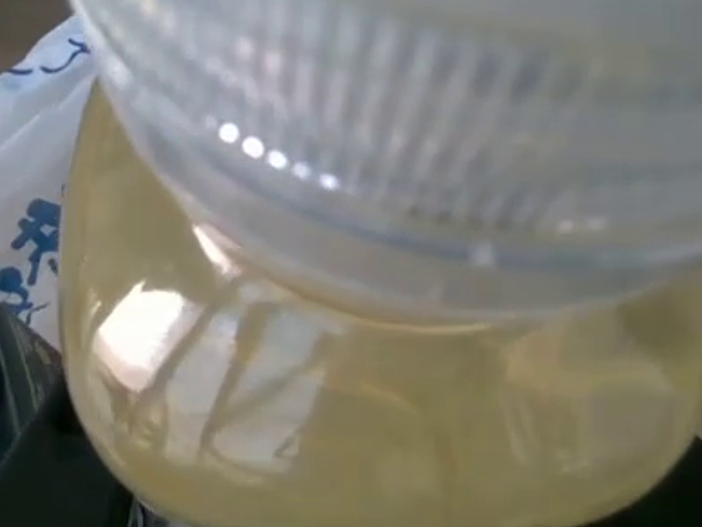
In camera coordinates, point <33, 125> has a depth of 0.179 metres.
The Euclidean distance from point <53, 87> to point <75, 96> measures 0.008 metres.
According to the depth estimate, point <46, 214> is 0.191 metres from the camera.
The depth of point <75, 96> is 0.190 metres.
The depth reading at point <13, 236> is 0.179 metres.
